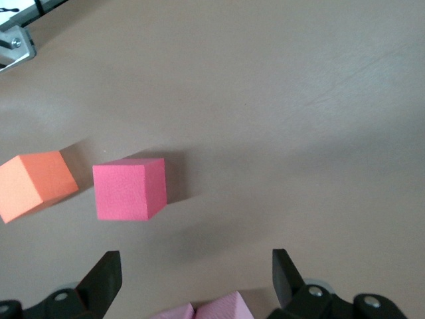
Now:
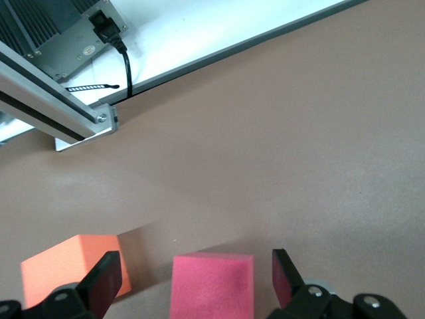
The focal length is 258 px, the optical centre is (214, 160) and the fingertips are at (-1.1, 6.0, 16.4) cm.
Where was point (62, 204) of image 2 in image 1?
[5, 128]
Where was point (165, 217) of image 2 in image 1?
[95, 133]
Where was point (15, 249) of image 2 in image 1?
out of view
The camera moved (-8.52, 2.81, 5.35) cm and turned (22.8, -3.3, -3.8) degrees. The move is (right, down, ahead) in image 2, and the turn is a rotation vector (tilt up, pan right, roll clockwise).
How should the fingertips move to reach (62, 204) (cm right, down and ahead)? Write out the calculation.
Match in image 1: (5, 128)
Lens distortion: small
Corrected for the turn = (5, 128) rotated by (-22.8, 3.3, 3.8) degrees = (24, 218)
Parallax in x = 24 − 62 = -38 px
Pixels from centre = 24 − 214 = -190 px
Depth = (focal length × move right − pixels from centre × move ahead) ÷ parallax = (258 × (-8.52) − (-190) × 5.35) ÷ (-38) = (-2198.16 − (-1016.5)) ÷ (-38) = -1181.66 ÷ (-38) = 31.1 cm
Right of the camera ≈ -18.5 cm
Down from the camera ≈ 5.3 cm
Offset = (right, down, depth) − fingertips = (-18.5, 5.3, 31.1) − (-1.1, 6.0, 16.4) = (-17.4, -0.7, 14.7) cm
If I closed now, would that point be between the fingertips? no
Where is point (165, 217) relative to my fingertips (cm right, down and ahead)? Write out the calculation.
Match in image 1: (95, 133)
Lens distortion: small
Corrected for the turn = (95, 133) rotated by (-22.8, 3.3, 3.8) degrees = (108, 230)
Parallax in x = 108 − 165 = -57 px
Pixels from centre = 108 − 214 = -106 px
Depth = (focal length × move right − pixels from centre × move ahead) ÷ parallax = (258 × (-8.52) − (-106) × 5.35) ÷ (-57) = (-2198.16 − (-567.1)) ÷ (-57) = -1631.06 ÷ (-57) = 28.6 cm
Right of the camera = (x − centre x) × depth ÷ focal length = (165 − 214) × 28.6 ÷ 258 = -5.4 cm
Down from the camera = (y − centre y) × depth ÷ focal length = (217 − 160) × 28.6 ÷ 258 = 6.3 cm
Offset = (right, down, depth) − fingertips = (-5.4, 6.3, 28.6) − (-1.1, 6.0, 16.4) = (-4.3, 0.3, 12.2) cm
If I closed now, would that point be between the fingertips? no
